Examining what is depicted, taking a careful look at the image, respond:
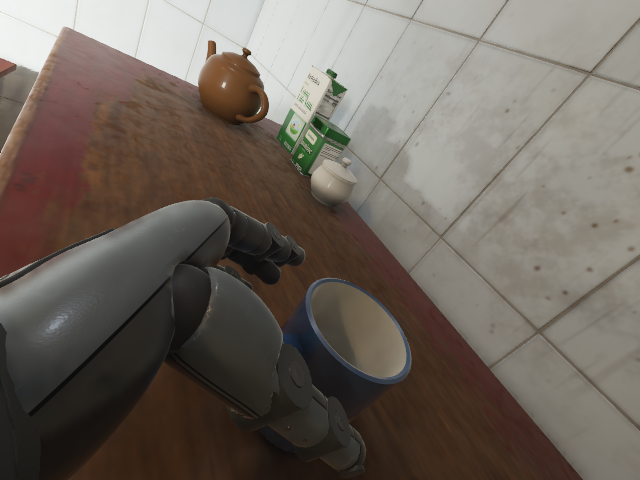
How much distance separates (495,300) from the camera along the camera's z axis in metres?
0.462

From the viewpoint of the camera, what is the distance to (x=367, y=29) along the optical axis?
77.7 centimetres

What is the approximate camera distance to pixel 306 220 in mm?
490

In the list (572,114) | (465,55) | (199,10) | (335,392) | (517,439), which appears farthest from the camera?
(199,10)

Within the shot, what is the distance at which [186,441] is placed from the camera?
0.565ft

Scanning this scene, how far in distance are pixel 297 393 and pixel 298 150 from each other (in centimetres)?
63.0

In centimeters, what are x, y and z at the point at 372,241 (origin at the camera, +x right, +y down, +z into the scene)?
(10.1, 0.3, 57.5)

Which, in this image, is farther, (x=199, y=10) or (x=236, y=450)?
(x=199, y=10)

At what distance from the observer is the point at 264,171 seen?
0.560m

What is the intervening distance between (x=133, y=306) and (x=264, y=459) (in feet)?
0.572

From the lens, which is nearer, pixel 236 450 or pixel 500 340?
pixel 236 450

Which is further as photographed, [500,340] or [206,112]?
[206,112]

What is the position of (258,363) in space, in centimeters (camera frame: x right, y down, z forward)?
(-1.8, 3.7, 8.9)

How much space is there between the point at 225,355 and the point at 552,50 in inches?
24.26

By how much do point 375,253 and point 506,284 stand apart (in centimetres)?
20.6

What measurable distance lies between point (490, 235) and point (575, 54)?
28.0 centimetres

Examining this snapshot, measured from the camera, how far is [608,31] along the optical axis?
1.326ft

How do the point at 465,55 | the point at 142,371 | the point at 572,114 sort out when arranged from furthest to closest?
1. the point at 465,55
2. the point at 572,114
3. the point at 142,371

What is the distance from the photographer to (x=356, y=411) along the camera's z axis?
6.80 inches

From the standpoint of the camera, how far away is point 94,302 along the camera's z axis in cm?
5.7

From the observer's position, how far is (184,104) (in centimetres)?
61.2

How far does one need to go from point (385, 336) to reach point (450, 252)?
1.203ft

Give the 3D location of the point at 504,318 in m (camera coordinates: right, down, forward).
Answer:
(0.278, 0.118, 0.449)
